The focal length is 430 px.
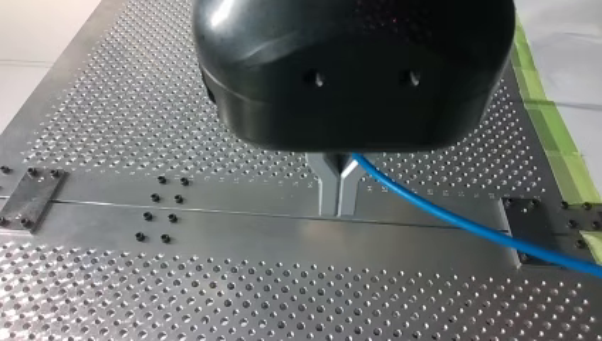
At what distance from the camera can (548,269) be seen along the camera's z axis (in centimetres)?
50.1

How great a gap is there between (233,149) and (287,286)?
0.748 feet

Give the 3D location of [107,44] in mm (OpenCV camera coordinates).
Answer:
(-358, -251, 781)

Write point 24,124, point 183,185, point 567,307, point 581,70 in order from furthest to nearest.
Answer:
point 581,70
point 24,124
point 183,185
point 567,307

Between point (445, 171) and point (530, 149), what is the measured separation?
141mm

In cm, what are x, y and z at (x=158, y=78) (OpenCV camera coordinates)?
(-24.5, -17.5, 72.0)

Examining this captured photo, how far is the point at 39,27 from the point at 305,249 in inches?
28.25

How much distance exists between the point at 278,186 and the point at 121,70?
0.37 meters

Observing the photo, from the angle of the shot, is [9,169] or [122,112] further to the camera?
[122,112]

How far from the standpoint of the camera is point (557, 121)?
26.43 inches

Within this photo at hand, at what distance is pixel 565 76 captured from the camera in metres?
0.76

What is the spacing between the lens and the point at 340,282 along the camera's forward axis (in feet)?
1.59

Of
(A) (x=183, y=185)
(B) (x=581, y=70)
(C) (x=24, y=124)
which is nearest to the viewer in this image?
(A) (x=183, y=185)

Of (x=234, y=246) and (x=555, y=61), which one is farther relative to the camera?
(x=555, y=61)

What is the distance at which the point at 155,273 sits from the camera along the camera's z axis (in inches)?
19.22

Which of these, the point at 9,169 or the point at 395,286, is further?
the point at 9,169

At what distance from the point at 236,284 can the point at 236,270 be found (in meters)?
0.02

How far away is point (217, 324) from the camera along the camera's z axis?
0.45 meters

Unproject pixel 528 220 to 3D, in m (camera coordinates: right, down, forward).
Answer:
(0.279, 0.046, 0.542)

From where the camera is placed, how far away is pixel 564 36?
2.782ft

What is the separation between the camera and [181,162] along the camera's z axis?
1.962 feet

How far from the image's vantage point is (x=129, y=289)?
1.564 ft

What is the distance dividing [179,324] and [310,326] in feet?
0.44
